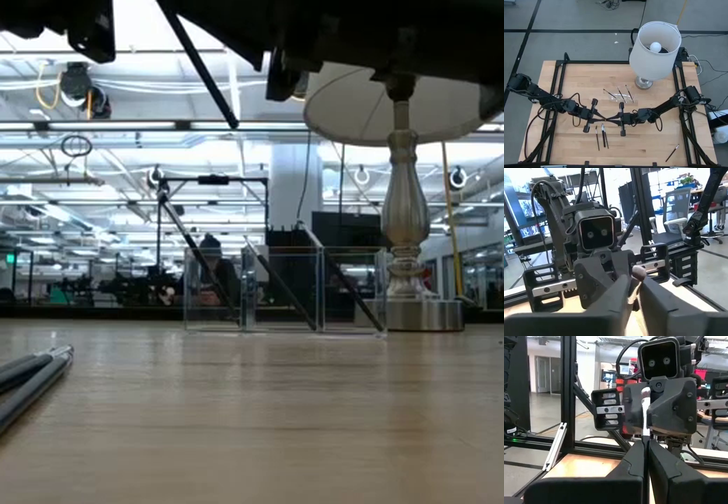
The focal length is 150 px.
Between the surface at (511, 459) and the surface at (719, 346), the greater distance from the camera belongs to the surface at (719, 346).
In camera coordinates, the surface at (545, 355) has a depth of 16 ft.
The distance between the lens and the surface at (629, 371) is 8 ft.
